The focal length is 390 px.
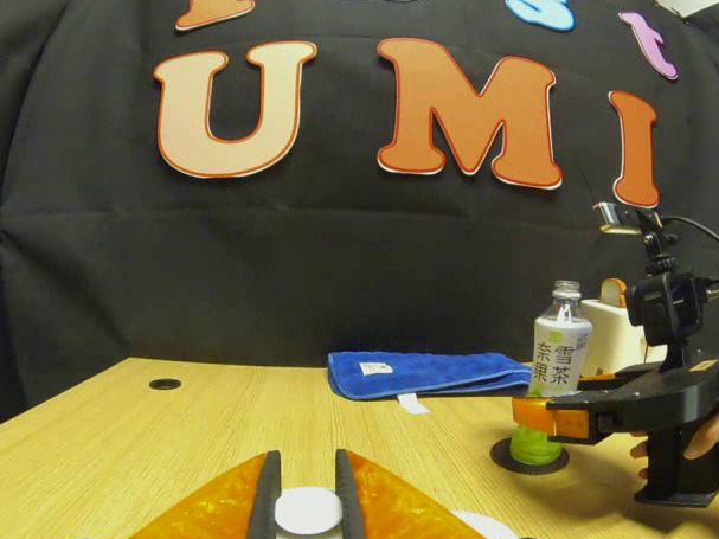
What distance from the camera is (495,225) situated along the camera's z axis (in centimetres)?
66.8

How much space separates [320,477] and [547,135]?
2.440 ft

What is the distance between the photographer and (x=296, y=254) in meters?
0.680

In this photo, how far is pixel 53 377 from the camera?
577mm

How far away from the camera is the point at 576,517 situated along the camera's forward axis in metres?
0.229

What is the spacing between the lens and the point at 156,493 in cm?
25.2

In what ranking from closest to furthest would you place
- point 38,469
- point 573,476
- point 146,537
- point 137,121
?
1. point 146,537
2. point 38,469
3. point 573,476
4. point 137,121

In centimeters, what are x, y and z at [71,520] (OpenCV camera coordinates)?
(-22.3, 22.9, 17.1)

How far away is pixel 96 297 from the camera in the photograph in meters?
0.618

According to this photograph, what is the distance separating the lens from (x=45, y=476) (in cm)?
21.5

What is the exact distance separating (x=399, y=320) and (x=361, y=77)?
53.2 centimetres

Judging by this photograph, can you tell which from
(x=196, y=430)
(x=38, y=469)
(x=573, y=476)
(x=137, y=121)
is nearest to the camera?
(x=38, y=469)

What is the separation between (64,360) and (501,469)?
0.812 metres

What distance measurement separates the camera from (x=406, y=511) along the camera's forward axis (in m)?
0.093

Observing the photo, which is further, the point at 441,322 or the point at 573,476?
the point at 441,322

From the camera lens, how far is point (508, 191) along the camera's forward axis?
0.659 meters

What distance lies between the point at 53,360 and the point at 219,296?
409 millimetres

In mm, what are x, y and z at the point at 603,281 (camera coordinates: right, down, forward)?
(504, 16, 663)

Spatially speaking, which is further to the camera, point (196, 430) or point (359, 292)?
point (359, 292)

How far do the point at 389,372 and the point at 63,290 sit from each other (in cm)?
66.0

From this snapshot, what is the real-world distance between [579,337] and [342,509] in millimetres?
315

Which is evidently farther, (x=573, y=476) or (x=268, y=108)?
(x=268, y=108)

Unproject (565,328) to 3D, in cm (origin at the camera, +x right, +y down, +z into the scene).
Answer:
(20.0, 5.9, 32.3)
